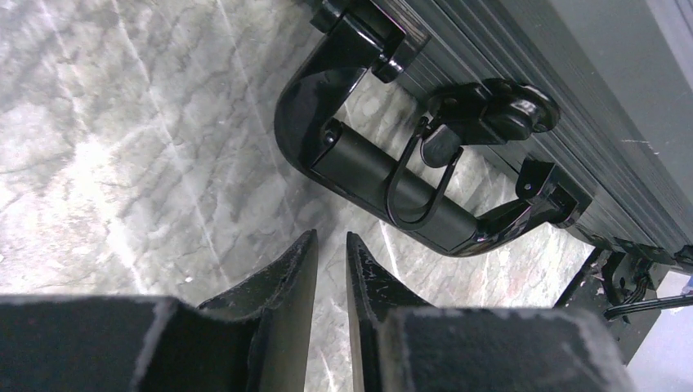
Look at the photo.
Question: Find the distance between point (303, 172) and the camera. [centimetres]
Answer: Roughly 14.8 cm from the viewpoint.

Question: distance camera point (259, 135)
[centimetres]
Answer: Close to 14.6 cm.

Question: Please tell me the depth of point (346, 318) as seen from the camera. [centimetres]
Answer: Approximately 17.7 cm.

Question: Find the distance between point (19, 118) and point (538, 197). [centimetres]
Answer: My estimate is 20.0 cm.

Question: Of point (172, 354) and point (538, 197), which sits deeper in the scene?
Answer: Point (538, 197) is the farther one.

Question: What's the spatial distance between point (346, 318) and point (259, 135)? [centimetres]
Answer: That's roughly 9.8 cm.

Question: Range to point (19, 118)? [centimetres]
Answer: Depth: 11.1 cm.

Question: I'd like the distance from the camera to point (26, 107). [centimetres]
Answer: It's roughly 11.1 cm from the lens.

